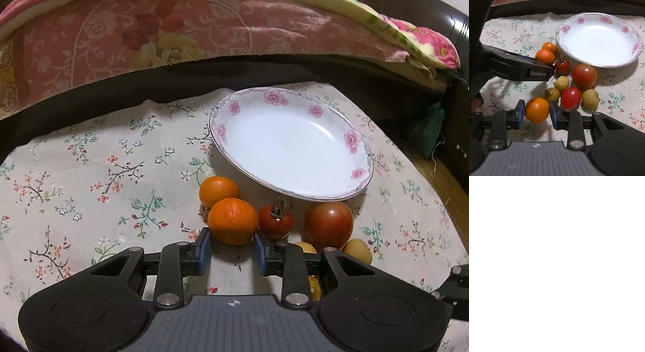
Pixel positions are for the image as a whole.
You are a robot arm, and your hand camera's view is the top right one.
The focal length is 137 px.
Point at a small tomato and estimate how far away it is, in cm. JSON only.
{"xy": [562, 66], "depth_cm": 23.9}
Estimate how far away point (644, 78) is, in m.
0.208
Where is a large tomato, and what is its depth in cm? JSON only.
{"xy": [584, 75], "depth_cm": 21.0}
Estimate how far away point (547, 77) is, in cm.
17.6
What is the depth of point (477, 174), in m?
0.035
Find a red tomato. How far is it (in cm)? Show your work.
Location: (571, 97)
Opposite edges: (561, 97), (582, 97)
Apparent size = 582 - 561 = 21 px
Real size ≈ 3.3 cm
Distance = focal length · real size / apparent size = 137 · 3.3 / 21 = 21.5 cm
